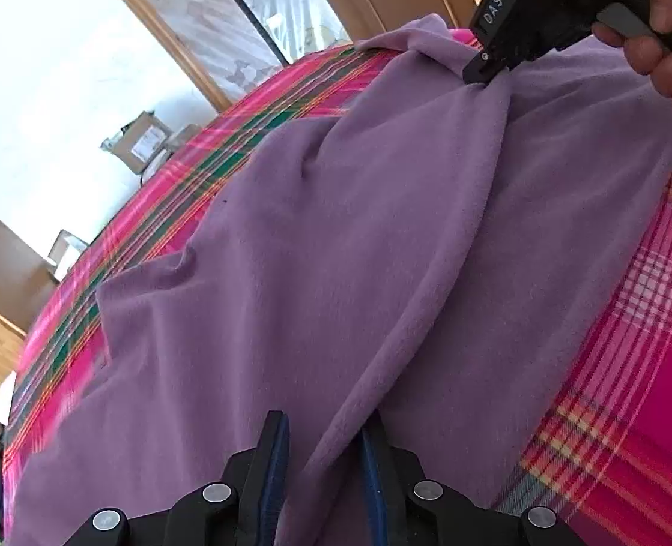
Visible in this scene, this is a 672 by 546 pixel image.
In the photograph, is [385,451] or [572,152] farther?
[572,152]

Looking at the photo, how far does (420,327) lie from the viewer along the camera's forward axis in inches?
4.81

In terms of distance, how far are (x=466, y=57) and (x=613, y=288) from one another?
214 mm

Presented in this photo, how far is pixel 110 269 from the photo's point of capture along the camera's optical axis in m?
0.386

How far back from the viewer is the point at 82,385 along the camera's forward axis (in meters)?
0.255

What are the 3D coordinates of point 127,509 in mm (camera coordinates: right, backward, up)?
(-100, -129, -109)

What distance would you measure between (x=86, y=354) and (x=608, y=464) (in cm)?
37.8

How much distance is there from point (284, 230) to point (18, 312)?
47.18 inches

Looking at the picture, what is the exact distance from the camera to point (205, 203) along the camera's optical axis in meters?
0.336

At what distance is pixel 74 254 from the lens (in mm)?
1191

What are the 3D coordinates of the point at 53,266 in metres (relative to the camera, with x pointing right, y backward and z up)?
(-1.178, -1.223, 0.075)

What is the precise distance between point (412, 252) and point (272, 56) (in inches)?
74.02

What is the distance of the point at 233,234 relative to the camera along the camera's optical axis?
0.570 ft

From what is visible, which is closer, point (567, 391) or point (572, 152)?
point (567, 391)

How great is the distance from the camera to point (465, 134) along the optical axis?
0.183m

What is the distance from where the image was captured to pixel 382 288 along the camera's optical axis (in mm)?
143

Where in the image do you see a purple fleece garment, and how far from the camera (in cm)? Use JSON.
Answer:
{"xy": [329, 249], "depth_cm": 16.7}

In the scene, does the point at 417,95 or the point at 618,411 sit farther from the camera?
the point at 417,95
